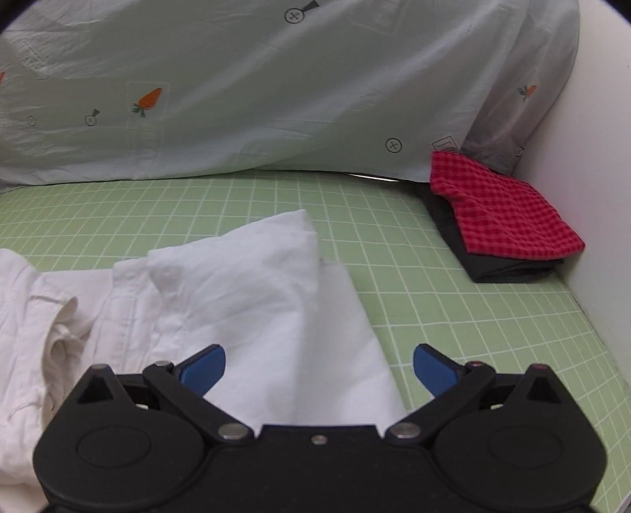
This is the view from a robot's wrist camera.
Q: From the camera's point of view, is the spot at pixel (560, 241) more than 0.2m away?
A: Yes.
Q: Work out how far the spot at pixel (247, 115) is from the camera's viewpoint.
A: Approximately 0.413m.
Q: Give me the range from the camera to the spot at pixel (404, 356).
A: Approximately 0.266m.
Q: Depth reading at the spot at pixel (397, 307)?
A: Approximately 0.313m.
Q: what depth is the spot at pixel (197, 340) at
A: Approximately 0.202m.
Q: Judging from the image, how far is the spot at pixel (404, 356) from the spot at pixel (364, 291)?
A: Approximately 0.088m.
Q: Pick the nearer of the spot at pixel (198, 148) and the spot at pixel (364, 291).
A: The spot at pixel (364, 291).
